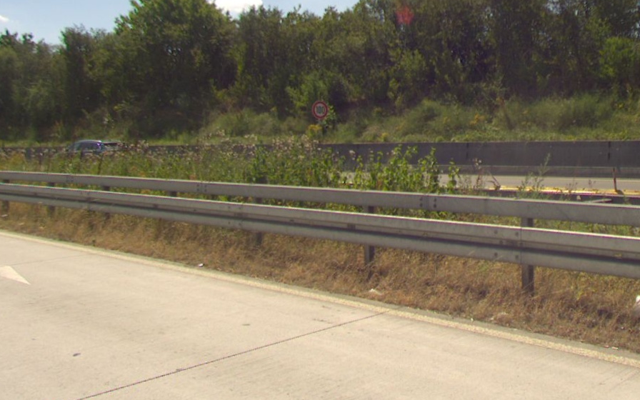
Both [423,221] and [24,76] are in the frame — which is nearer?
[423,221]

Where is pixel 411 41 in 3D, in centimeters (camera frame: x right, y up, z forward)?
(412, 693, 3158)

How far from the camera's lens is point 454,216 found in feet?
25.1

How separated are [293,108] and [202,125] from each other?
6.23 m

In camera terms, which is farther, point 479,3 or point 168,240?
point 479,3

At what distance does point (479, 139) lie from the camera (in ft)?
78.7

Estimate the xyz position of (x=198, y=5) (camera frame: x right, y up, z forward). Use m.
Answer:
(-6.86, 10.84, 41.40)

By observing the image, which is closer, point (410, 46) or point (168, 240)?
point (168, 240)

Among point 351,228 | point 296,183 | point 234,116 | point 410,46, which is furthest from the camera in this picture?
point 234,116

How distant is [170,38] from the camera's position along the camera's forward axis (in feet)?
131

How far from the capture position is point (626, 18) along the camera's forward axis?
2506cm

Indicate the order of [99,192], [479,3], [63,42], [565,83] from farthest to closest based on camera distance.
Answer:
[63,42] → [479,3] → [565,83] → [99,192]

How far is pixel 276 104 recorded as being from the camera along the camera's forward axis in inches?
1392

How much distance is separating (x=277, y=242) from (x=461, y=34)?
21.6 m

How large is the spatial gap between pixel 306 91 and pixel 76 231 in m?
23.7

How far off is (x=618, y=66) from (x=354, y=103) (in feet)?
40.8

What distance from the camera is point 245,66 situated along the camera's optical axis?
40.5m

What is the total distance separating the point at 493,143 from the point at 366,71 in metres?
9.50

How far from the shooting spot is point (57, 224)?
12456 mm

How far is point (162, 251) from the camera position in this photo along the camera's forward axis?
9.74 metres

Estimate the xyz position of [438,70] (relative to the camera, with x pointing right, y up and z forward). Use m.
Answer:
(4.83, 5.10, 28.29)

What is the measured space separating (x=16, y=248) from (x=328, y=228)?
5329mm

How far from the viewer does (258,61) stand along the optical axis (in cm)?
3757
